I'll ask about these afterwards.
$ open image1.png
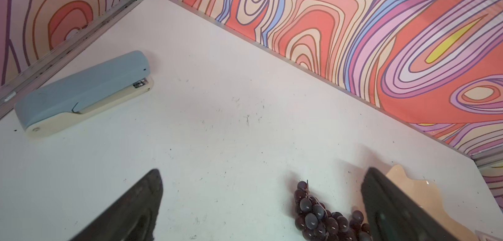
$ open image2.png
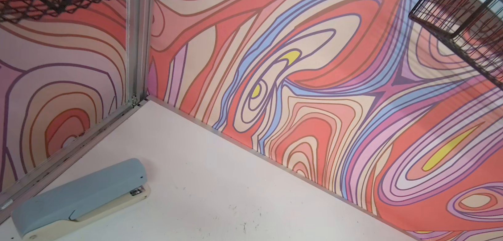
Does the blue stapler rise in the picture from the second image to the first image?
yes

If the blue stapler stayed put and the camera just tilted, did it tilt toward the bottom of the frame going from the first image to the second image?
no

